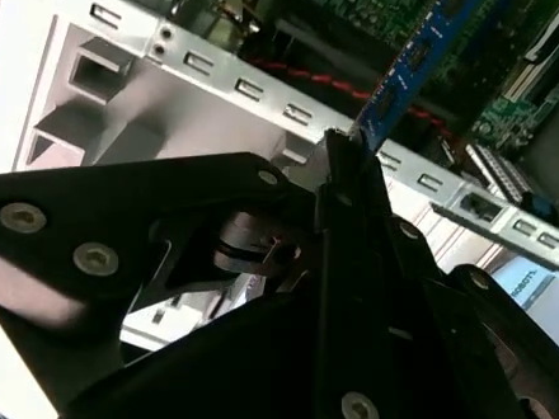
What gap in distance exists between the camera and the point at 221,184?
0.106 m

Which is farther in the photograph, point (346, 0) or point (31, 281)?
point (346, 0)

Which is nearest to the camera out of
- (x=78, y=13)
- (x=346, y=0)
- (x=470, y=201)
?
(x=78, y=13)

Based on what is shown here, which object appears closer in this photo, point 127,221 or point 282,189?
point 127,221

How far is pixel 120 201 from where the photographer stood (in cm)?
9.0

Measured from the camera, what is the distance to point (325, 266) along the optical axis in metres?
0.092

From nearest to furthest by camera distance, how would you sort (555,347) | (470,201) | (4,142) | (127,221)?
(127,221)
(555,347)
(470,201)
(4,142)

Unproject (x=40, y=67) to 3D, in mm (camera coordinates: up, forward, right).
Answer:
(104, 375, -175)

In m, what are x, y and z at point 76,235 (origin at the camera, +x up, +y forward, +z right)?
(-0.004, 0.080, -0.031)

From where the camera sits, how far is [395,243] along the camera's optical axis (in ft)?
0.391

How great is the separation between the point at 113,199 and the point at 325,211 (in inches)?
1.75

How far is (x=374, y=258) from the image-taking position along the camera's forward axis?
100 mm

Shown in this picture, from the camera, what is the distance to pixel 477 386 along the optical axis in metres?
0.078

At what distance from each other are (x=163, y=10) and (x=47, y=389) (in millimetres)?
168

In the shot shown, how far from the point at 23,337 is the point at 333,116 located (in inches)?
6.09

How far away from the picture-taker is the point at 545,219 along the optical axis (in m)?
0.252

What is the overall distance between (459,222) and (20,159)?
1.128ft

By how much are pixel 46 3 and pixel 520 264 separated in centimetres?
38.0

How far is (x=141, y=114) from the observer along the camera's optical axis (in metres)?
0.387

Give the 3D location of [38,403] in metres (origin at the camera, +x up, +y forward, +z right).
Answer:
(-0.026, 0.069, -0.032)

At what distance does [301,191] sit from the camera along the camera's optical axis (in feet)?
0.402

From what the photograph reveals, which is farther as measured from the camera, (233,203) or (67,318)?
(233,203)

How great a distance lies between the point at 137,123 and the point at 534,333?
339 mm
